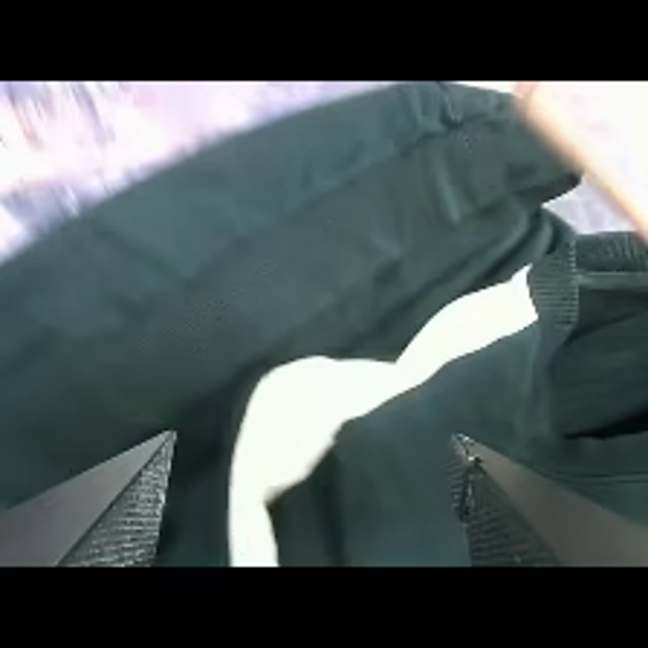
is the point at <79, 313> more distant from the lens than the point at <279, 209>
(Y/N) N.
So how far is the point at <79, 313> from the point at <577, 322>? 0.270 m.
Is it the case that the point at <383, 270> is closer to the camera than the point at <76, 360>? (Y/N) N.
Camera distance of the point at <571, 99>? 0.479 m.
Judging from the image, how far is the point at <383, 270> from the point at <76, 360>? 0.167 m.
The point at <577, 322> is less than 0.2 m from camera, true? (Y/N) N.
The point at <96, 247>: more than 0.4 m from the lens or not? (Y/N) N.
